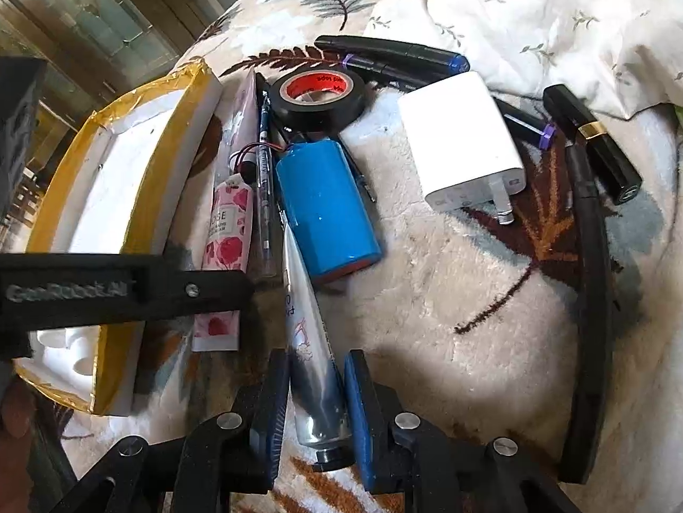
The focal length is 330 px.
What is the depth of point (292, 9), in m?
0.286
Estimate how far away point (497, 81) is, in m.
0.144
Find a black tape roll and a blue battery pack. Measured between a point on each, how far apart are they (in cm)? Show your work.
Black tape roll: at (334, 90), depth: about 19.1 cm
Blue battery pack: at (325, 212), depth: about 14.4 cm
Gap in the image plane: about 9.7 cm
Depth gap = 19.1 - 14.4 = 4.7 cm
Straight-line distance = sqrt(gap in the image plane^2 + depth gap^2) = sqrt(9.7^2 + 4.7^2) = 10.8 cm
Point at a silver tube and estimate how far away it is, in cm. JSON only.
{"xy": [323, 430], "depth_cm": 10.6}
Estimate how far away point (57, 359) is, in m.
0.226
